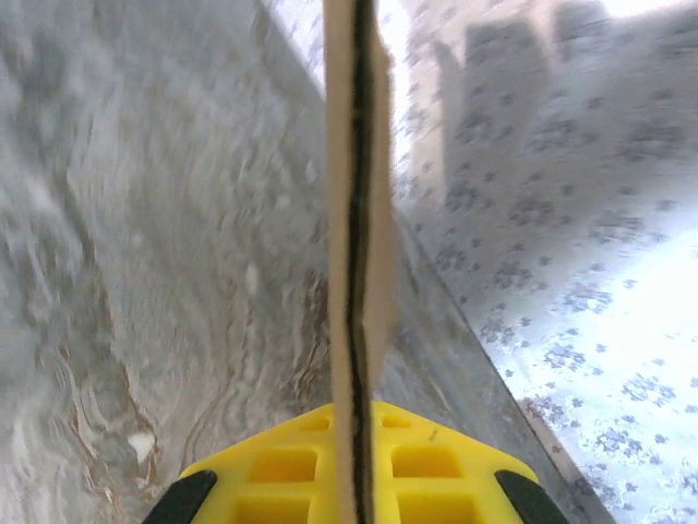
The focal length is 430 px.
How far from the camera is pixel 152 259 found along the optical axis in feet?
1.297

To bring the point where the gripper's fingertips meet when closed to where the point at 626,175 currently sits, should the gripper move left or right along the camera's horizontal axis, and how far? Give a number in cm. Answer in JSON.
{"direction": "right", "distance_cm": 26.4}

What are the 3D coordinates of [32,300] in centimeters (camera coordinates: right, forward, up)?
(-25.1, 33.2, -3.0)

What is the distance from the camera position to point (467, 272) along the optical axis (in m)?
0.566

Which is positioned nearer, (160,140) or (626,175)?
(626,175)

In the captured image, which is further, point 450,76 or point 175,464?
point 450,76

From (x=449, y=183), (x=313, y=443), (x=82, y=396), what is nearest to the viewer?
(x=313, y=443)

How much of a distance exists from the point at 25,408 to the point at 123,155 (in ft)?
0.796

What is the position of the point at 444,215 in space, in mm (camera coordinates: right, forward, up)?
(123, 560, 62)

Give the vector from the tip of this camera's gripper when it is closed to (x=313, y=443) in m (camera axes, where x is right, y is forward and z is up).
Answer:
(-0.007, -0.021, 0.005)

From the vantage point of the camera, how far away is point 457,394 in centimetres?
52.9

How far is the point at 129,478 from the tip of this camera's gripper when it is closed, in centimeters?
31.0

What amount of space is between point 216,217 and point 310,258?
11.3cm

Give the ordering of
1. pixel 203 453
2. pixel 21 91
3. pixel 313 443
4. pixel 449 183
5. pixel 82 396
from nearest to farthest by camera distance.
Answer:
pixel 313 443
pixel 82 396
pixel 203 453
pixel 21 91
pixel 449 183

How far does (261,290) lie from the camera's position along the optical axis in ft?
1.453

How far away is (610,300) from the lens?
455 mm

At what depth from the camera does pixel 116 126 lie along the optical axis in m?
0.429

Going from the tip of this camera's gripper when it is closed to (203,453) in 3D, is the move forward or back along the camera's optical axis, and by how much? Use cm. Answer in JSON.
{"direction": "forward", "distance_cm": 25.9}

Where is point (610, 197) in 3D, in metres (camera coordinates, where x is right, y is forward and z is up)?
(0.259, 0.421, 0.065)

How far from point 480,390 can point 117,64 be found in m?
0.578

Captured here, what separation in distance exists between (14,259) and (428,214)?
1.471 feet

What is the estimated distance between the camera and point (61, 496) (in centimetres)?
29.5

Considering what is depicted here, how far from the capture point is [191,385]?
0.369 m

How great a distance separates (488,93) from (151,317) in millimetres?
414

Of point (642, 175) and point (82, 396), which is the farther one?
point (642, 175)

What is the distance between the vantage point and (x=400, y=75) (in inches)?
21.01

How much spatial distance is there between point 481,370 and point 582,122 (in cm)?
32.6
